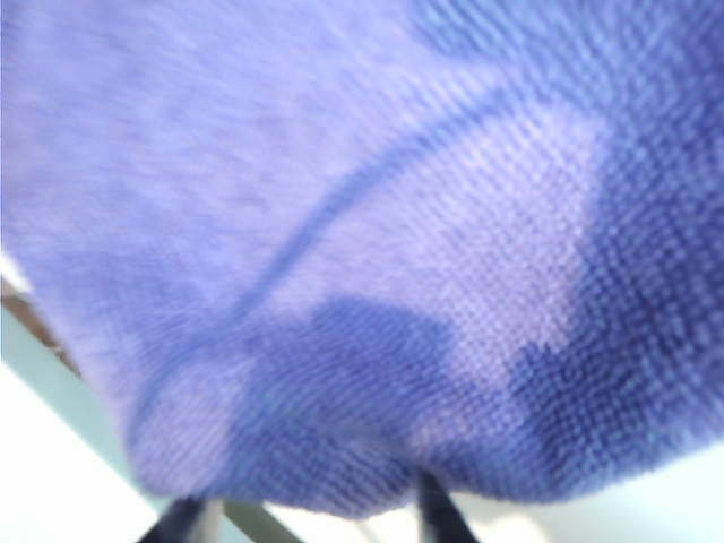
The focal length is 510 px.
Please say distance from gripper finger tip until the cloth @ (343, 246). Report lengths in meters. It measures 0.042 m.
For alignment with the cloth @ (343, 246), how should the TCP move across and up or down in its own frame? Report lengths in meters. Move the gripper 0.004 m right and 0.035 m up.
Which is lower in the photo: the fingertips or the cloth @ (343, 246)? In the photo, the fingertips appear lower than the cloth @ (343, 246).
